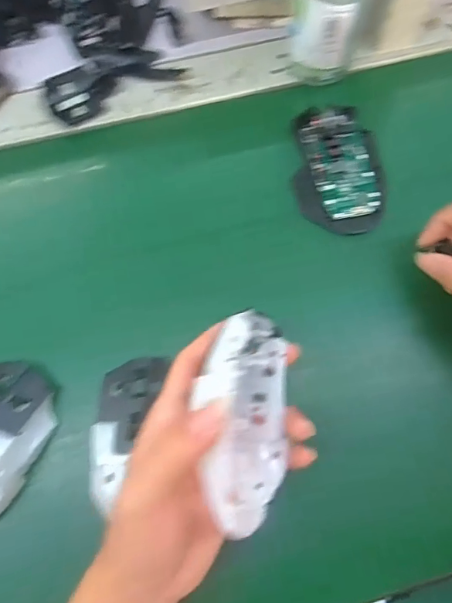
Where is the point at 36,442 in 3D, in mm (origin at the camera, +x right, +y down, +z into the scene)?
(-127, 94, 325)

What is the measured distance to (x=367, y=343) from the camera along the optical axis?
447 millimetres

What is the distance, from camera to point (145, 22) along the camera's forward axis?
0.413 meters

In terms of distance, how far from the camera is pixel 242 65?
408mm

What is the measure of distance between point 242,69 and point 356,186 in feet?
0.513

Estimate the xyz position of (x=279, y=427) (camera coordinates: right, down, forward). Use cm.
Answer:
(3.3, 7.4, 27.5)

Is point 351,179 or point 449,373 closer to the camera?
point 351,179

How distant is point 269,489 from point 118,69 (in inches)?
14.39

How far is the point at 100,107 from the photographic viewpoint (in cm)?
39.5

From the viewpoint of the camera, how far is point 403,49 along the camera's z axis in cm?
40.3

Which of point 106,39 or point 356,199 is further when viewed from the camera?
point 106,39

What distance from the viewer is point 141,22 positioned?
413 millimetres

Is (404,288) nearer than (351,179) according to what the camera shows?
No

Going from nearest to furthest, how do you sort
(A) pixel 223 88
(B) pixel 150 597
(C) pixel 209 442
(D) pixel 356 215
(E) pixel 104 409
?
1. (C) pixel 209 442
2. (B) pixel 150 597
3. (E) pixel 104 409
4. (D) pixel 356 215
5. (A) pixel 223 88

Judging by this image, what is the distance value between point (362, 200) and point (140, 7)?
0.281m

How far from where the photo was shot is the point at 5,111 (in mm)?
399

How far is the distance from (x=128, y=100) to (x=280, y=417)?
299 mm

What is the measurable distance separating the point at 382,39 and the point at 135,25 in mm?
226

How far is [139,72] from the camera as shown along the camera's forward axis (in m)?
0.403

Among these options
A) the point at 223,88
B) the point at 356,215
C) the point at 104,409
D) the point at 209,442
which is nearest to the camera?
the point at 209,442

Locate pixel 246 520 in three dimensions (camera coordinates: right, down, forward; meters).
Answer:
(0.012, 0.112, 0.243)

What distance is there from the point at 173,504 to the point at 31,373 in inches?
6.28

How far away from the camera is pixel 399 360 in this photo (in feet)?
1.419
